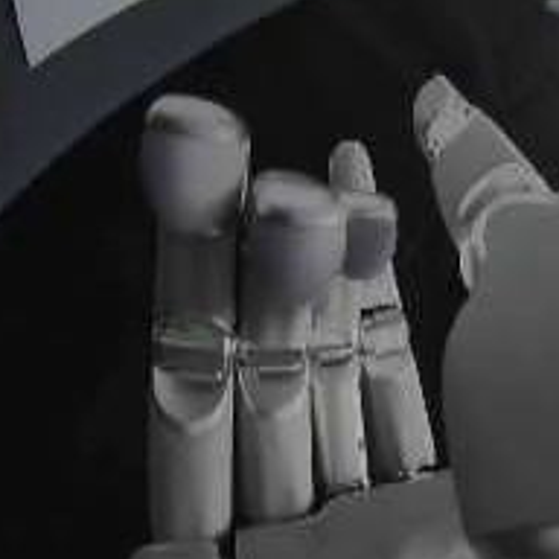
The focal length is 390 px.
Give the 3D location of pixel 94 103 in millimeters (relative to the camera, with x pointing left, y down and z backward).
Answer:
(155, -106, -301)

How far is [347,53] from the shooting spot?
33.08 inches

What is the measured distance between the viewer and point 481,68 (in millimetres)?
994

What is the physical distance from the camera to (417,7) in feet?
3.093

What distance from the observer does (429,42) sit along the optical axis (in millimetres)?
935

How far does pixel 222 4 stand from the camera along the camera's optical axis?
32.3cm

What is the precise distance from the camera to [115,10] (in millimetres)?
225

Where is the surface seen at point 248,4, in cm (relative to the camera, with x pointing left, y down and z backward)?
(4.3, -20.8, -35.2)

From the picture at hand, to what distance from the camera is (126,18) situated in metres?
0.253

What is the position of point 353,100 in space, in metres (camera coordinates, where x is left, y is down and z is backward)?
(-0.152, -0.319, -0.830)

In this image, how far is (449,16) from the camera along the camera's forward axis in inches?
38.77

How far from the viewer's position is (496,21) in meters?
1.064
